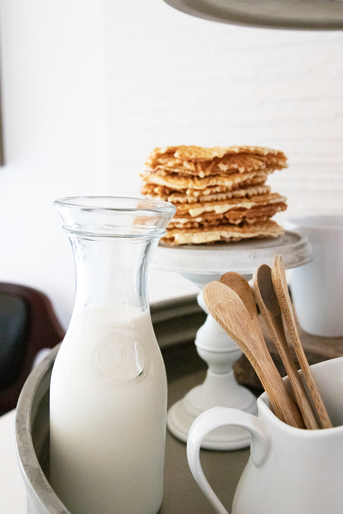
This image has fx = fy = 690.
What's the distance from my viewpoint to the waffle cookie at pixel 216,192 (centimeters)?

59.2 cm

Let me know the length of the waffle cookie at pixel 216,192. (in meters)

0.123 m

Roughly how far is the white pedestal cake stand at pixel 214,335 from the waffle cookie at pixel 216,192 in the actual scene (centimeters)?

12.3 cm

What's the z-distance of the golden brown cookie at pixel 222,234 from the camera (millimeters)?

591 mm

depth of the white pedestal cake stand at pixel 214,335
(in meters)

0.599 m

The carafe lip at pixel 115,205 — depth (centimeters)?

48.8 cm

